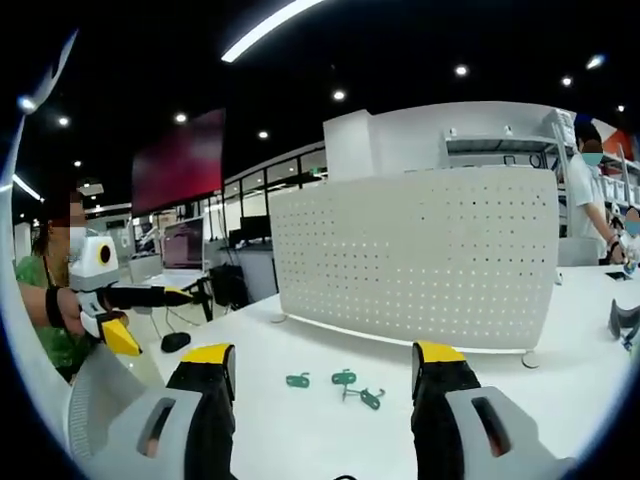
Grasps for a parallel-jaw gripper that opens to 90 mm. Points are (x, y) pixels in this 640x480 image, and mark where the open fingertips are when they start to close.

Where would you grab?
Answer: [[357, 403], [378, 396]]

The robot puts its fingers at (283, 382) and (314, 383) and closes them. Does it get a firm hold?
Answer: Yes

